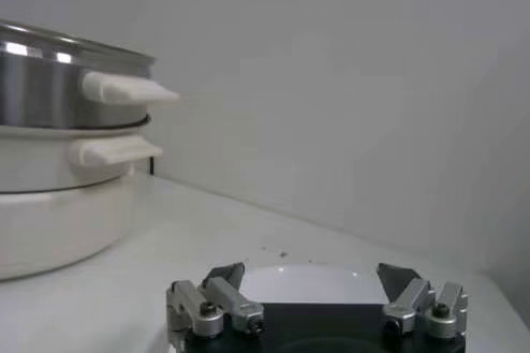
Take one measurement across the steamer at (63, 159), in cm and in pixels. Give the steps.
True size ≈ 21.3 cm
Edge pixels: (63, 33), (63, 265)
Apparent size = 265 − 33 = 232 px
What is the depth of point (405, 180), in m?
0.581
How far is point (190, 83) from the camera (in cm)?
63.3
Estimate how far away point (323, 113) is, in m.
0.588
